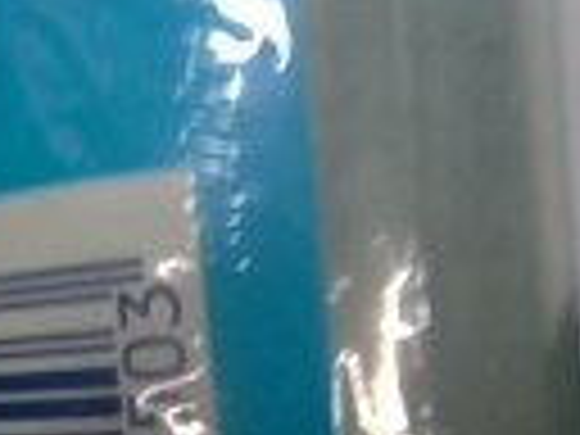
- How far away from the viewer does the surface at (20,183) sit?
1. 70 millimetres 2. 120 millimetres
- 1
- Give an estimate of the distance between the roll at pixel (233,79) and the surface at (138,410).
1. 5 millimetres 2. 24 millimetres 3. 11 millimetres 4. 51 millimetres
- 2
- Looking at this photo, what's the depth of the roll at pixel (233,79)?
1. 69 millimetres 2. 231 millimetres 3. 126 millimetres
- 1
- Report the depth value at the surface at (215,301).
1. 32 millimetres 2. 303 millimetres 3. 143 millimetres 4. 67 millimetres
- 4
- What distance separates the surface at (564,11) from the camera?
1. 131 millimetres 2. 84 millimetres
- 1
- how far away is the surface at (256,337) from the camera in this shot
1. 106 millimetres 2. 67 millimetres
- 2
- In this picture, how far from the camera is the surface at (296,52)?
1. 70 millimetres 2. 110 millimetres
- 1
